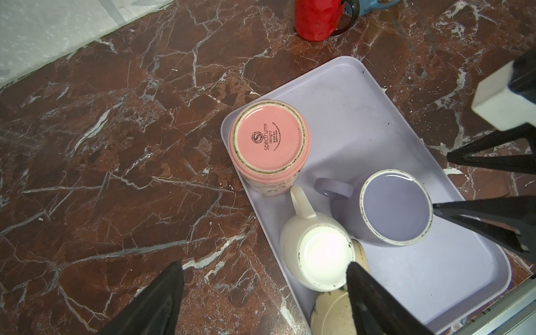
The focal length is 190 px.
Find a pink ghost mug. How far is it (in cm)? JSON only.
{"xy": [268, 134], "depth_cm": 19.5}
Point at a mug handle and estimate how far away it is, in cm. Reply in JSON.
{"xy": [330, 187], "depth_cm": 23.8}
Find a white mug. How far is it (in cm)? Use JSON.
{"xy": [317, 247], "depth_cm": 17.6}
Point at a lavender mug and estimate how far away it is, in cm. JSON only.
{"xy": [382, 204], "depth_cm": 20.2}
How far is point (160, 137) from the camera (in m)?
0.330
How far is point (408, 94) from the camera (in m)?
0.322
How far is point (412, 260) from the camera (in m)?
0.259
